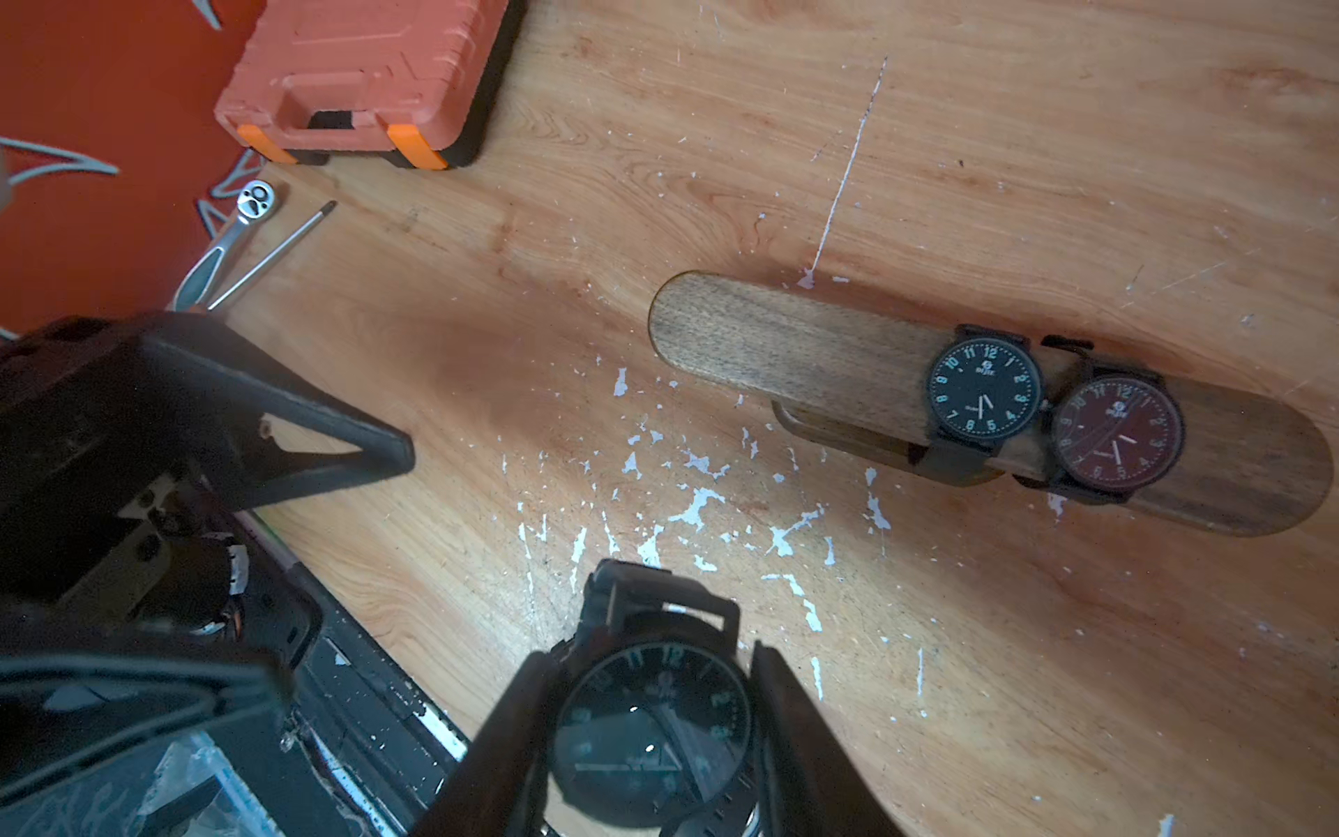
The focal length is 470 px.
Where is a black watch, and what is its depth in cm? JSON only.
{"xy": [653, 727], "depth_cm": 8.0}
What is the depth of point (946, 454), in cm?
19.5
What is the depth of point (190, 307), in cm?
45.5
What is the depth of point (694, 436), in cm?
30.4
